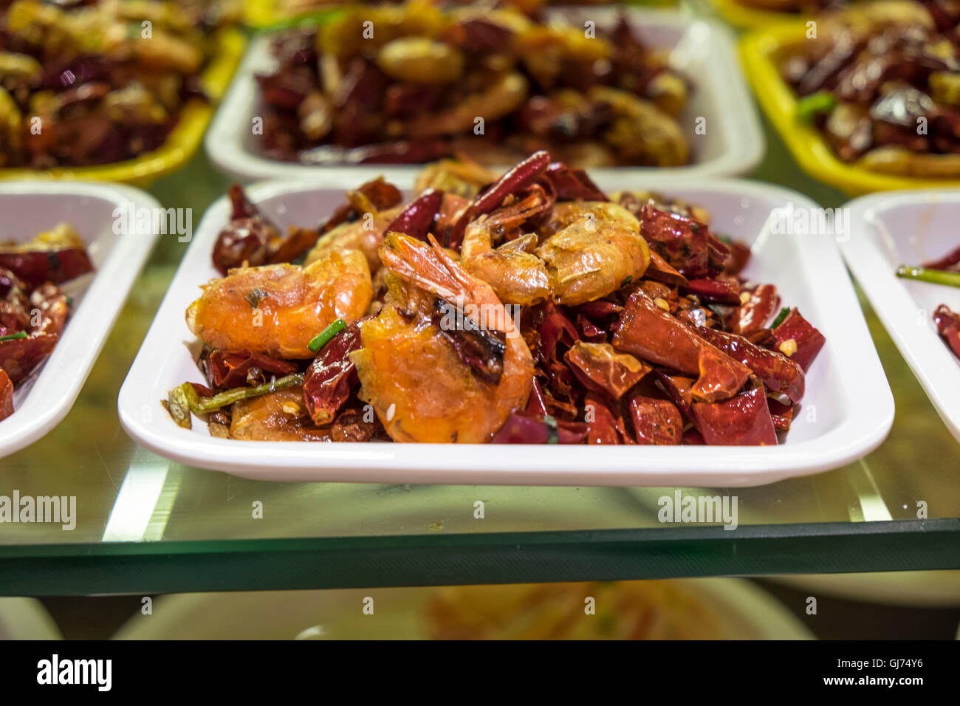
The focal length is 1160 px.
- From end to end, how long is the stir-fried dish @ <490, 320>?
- about 0.183m
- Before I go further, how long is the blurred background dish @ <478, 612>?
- about 0.221m
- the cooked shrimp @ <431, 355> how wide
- about 0.044m
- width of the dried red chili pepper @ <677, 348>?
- about 0.013m
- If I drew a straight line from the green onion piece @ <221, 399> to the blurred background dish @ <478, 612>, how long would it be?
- about 0.122m
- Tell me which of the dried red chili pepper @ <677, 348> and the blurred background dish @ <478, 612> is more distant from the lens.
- the blurred background dish
